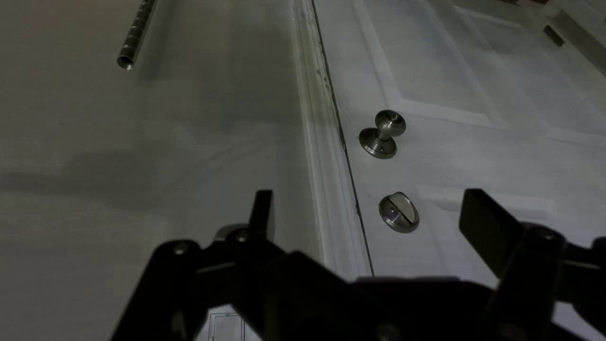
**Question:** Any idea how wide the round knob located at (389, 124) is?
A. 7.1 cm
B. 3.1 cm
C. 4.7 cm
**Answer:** C

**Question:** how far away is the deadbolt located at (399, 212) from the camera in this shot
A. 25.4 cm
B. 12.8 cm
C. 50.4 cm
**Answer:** C

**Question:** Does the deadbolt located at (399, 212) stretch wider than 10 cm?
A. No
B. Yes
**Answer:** A

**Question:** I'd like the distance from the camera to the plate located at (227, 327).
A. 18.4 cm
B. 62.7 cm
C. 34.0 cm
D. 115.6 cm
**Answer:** C

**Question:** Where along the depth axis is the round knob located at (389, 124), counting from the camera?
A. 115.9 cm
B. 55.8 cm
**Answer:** B

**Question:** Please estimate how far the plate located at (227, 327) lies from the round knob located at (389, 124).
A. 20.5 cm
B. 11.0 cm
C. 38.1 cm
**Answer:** C

